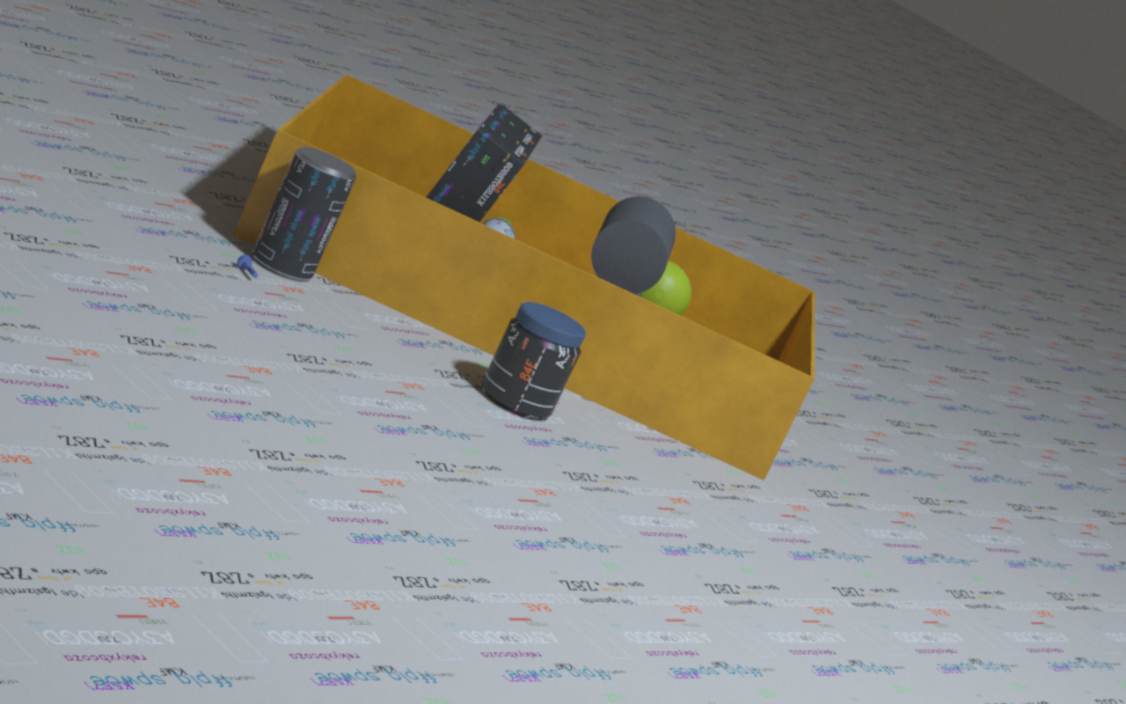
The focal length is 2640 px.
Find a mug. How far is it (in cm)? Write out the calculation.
Location: (634, 245)
Edge pixels: (600, 227), (668, 258)
Apparent span = √((668 - 600)² + (258 - 227)²) = 75 px
Real span ≈ 7.7 cm
Distance from the camera = focal length × real span / apparent span = 2640 × 7.7 / 75 = 271.0 cm
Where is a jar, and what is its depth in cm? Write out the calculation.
Location: (534, 361)
Edge pixels: (510, 411), (557, 310)
Apparent span = √((557 - 510)² + (411 - 310)²) = 111 px
Real span ≈ 10.9 cm
Distance from the camera = focal length × real span / apparent span = 2640 × 10.9 / 111 = 259.2 cm
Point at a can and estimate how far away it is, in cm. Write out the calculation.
Location: (304, 214)
Edge pixels: (278, 275), (330, 154)
Apparent span = √((330 - 278)² + (275 - 154)²) = 132 px
Real span ≈ 13.1 cm
Distance from the camera = focal length × real span / apparent span = 2640 × 13.1 / 132 = 262.0 cm
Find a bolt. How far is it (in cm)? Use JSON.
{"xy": [246, 265], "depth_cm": 259.8}
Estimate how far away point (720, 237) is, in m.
3.727
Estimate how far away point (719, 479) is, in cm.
265.2
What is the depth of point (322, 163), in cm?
261.8
